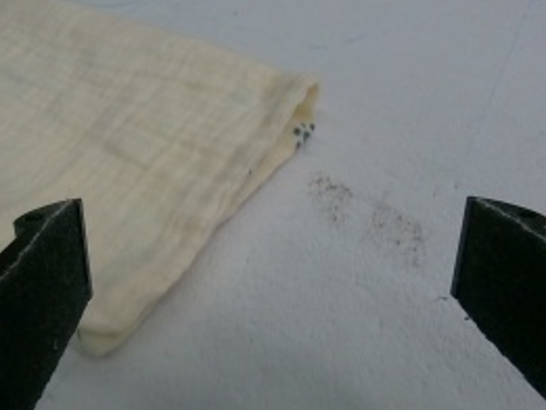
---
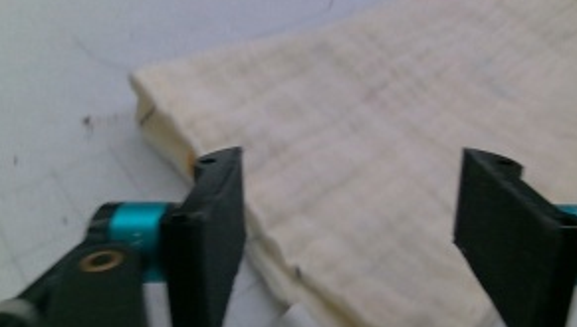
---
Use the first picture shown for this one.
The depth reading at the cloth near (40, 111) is 20.5 centimetres.
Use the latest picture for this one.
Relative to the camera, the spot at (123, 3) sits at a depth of 22.1 centimetres.
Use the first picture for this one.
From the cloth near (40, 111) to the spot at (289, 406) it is 17.1 centimetres.
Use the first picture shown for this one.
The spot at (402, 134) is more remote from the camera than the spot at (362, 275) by 4.7 centimetres.
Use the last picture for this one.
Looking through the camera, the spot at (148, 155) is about 15.8 centimetres away.
